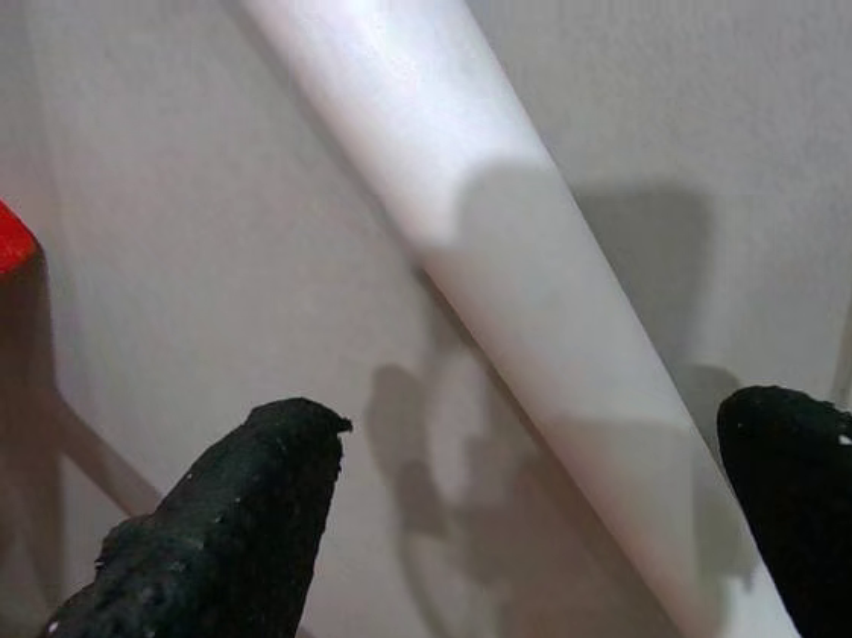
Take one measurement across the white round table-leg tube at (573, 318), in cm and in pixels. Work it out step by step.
Real span: about 3.0 cm
Edge pixels: (497, 371), (620, 287)
Span in pixels = sqrt((620 - 497)^2 + (371 - 287)^2) = 149 px
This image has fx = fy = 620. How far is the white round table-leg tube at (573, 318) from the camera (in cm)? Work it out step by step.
Depth = focal length * real span / span in pixels = 620 * 3.0 / 149 = 12.5 cm
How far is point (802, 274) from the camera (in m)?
0.119
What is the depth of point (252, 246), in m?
0.167
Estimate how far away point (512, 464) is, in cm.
17.9
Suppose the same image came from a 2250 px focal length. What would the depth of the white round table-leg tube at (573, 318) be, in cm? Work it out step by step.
Depth = focal length * real span / span in pixels = 2250 * 3.0 / 149 = 45.3 cm
